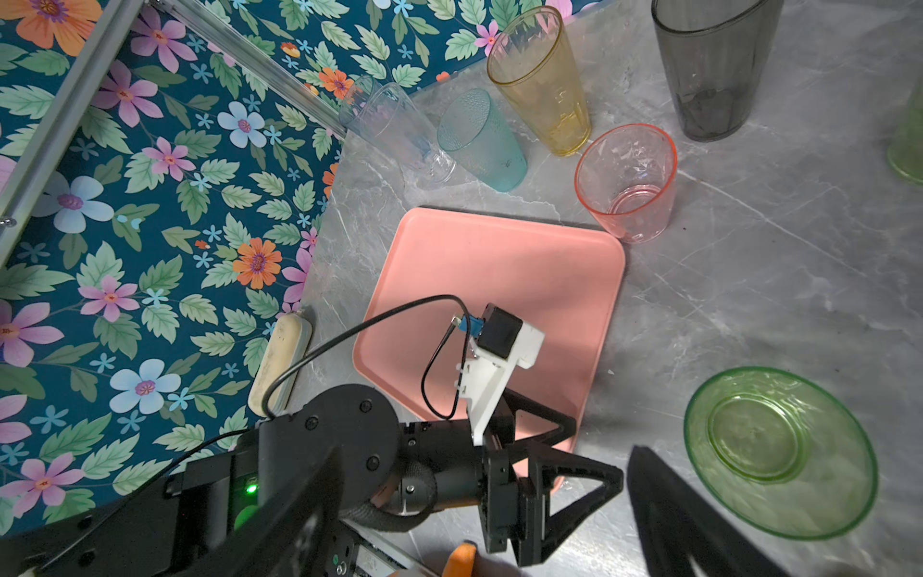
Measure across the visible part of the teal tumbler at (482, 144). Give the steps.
True size ~ 7.2 cm
Opposite edges: (457, 162), (508, 127)
Size in pixels = sqrt((508 - 457)**2 + (162 - 127)**2) = 62 px
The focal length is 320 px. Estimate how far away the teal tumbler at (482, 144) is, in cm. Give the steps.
Depth = focal length * true size / size in pixels = 320 * 7.2 / 62 = 37.2 cm
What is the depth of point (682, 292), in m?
0.308
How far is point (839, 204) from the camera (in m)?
0.262
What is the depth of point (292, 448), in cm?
16.5
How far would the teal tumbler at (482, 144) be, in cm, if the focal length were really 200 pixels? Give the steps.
Depth = focal length * true size / size in pixels = 200 * 7.2 / 62 = 23.2 cm
